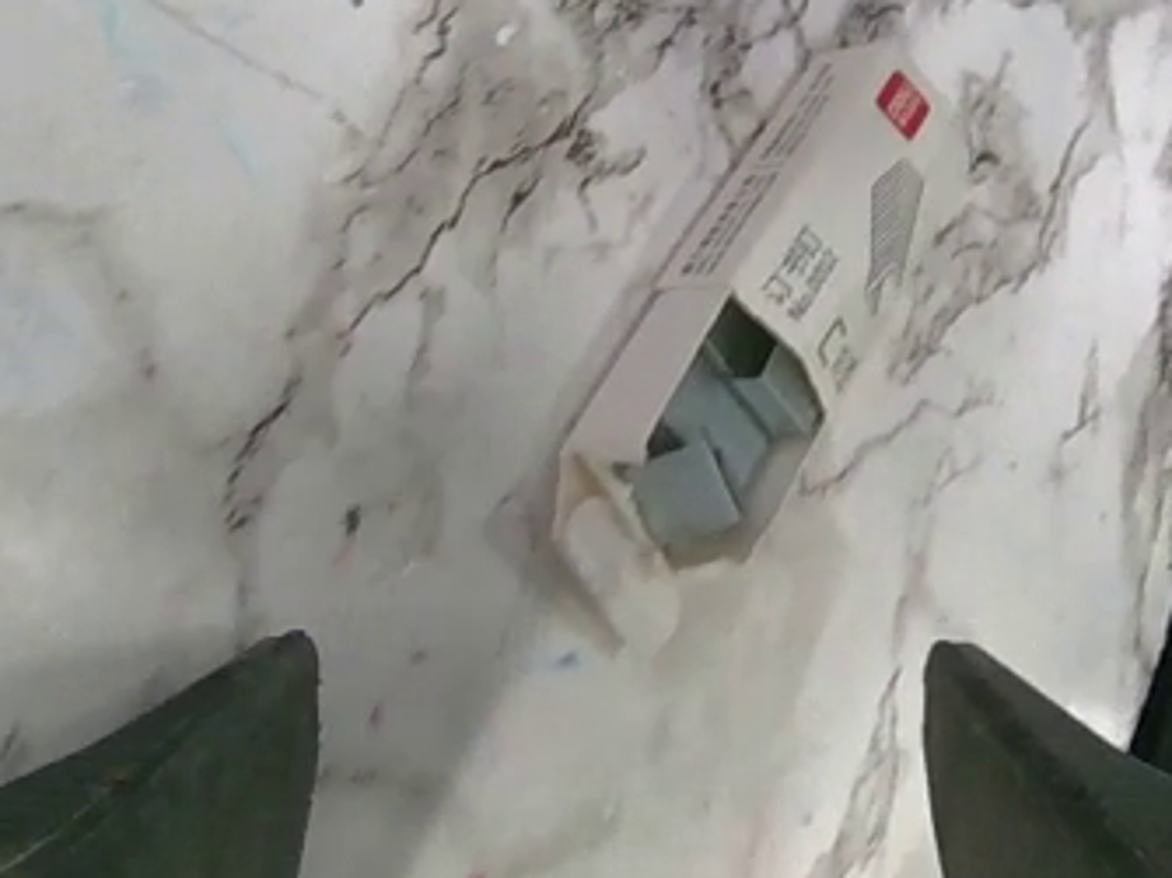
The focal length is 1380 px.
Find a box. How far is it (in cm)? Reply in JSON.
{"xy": [764, 316], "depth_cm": 18.8}
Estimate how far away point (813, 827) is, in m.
0.223
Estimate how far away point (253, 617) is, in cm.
15.3
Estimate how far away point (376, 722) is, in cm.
16.4
